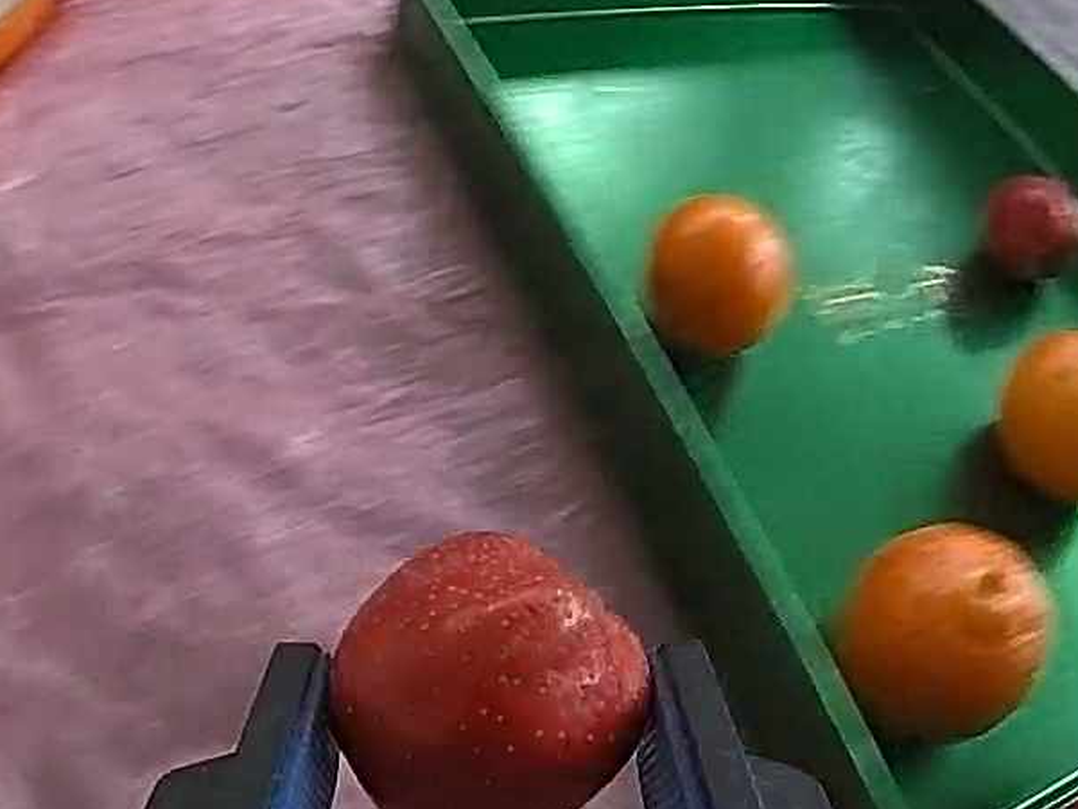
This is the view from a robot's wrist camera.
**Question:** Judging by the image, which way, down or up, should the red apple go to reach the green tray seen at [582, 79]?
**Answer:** up

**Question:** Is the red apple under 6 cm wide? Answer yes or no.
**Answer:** Yes.

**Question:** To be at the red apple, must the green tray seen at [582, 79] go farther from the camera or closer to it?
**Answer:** closer

